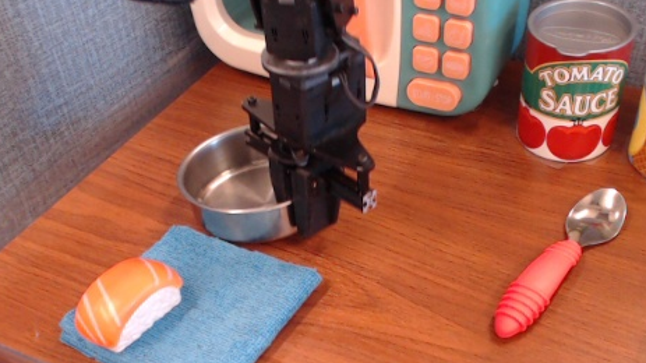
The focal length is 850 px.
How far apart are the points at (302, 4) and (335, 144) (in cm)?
7.6
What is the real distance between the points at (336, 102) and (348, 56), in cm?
2.5
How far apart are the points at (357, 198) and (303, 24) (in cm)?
9.3
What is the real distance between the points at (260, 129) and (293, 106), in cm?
6.2
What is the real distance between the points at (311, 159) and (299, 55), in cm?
6.7
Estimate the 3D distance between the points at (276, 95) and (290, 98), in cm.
1.2
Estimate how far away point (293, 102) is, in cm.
44.3
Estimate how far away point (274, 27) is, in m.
0.420
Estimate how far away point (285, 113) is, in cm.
45.3
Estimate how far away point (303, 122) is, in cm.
44.6
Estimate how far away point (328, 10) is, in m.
0.420
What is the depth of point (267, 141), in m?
0.492
